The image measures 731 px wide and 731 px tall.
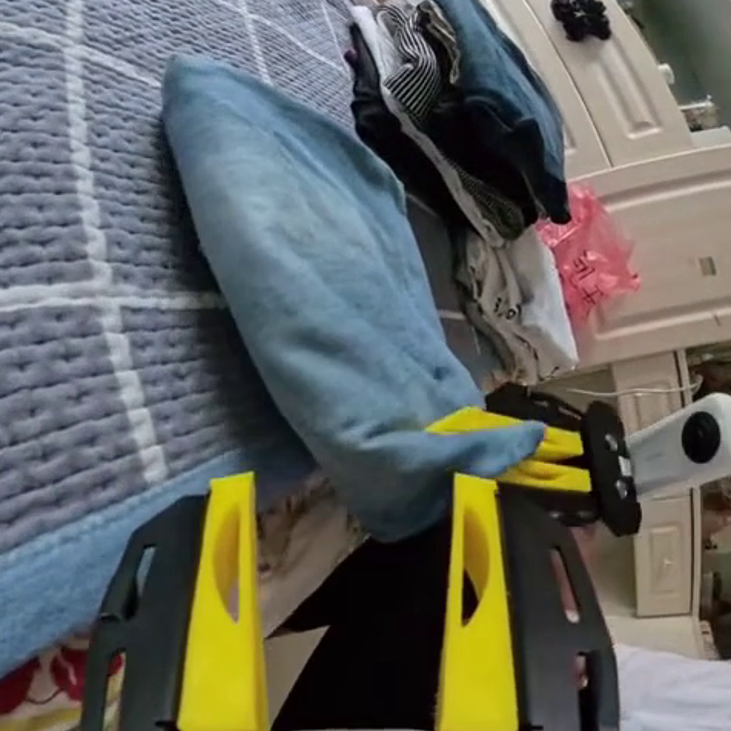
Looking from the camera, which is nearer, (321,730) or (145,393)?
(145,393)

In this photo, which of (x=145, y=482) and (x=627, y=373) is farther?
(x=627, y=373)

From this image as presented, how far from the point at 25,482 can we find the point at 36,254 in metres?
0.09

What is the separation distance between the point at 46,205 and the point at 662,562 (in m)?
1.47

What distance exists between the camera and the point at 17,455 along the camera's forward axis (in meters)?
0.11

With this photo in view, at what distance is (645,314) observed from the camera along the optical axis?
3.167 feet

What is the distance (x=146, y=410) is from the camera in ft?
0.53

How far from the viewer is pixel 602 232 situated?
0.85 m

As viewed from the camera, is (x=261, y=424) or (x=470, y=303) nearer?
(x=261, y=424)

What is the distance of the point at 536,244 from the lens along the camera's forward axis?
0.68m

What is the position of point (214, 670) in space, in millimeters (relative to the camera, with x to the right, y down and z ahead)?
(-27, 51, 59)

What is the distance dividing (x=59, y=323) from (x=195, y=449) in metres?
0.08

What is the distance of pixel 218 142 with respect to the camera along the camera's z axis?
0.632 ft

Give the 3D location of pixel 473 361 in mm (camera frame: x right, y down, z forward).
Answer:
(150, -9, 599)

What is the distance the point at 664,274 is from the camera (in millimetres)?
922

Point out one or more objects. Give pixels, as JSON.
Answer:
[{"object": "blue jeans", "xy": [309, 281]}]

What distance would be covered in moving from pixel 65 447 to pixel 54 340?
0.04m

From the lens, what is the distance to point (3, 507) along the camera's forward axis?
101 millimetres
